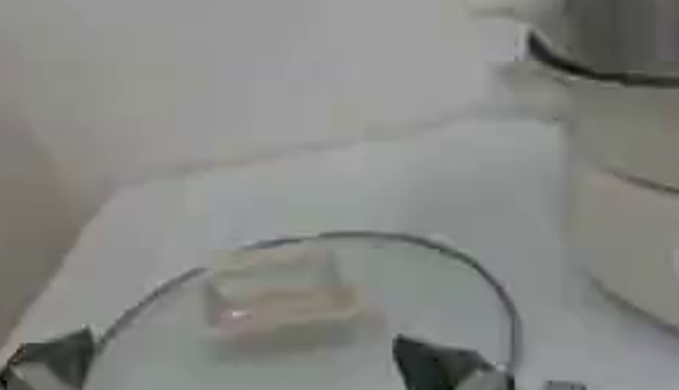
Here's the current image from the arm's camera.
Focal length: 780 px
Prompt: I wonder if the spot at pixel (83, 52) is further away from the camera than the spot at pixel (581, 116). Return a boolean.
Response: true

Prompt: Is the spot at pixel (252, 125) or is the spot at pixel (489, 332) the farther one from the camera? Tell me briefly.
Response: Probably the spot at pixel (252, 125).

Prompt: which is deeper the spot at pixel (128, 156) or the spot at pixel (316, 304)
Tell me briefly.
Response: The spot at pixel (128, 156) is farther.

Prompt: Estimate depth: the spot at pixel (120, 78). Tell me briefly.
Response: Around 82.3 cm.

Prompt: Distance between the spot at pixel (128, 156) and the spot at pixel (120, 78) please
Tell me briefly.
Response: Around 9.2 cm.

